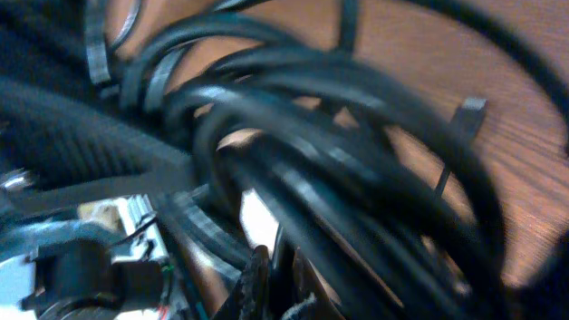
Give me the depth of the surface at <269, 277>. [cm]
7.3

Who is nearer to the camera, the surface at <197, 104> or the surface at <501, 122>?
surface at <197, 104>

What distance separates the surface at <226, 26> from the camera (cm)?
7.8

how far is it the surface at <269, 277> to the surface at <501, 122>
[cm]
24.0

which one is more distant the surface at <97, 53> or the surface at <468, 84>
surface at <468, 84>

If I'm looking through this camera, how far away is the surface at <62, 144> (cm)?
9.1

